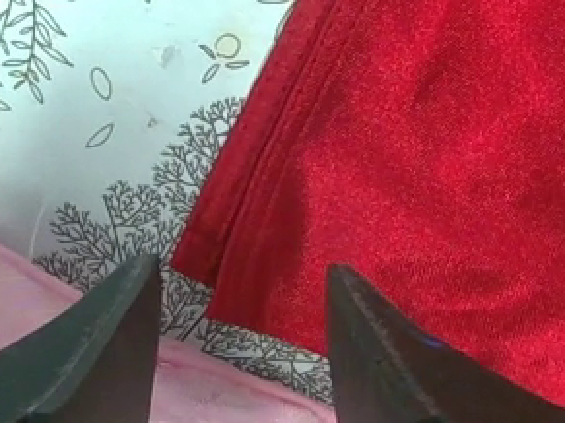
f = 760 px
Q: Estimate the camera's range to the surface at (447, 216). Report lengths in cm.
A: The depth is 18.8 cm.
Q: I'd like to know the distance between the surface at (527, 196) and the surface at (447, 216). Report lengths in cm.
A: Roughly 2.0 cm.
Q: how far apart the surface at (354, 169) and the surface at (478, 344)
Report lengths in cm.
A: Best guess: 5.9 cm.
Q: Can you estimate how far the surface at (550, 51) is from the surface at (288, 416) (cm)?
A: Roughly 10.5 cm.
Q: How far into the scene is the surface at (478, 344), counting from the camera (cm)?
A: 20.0 cm.
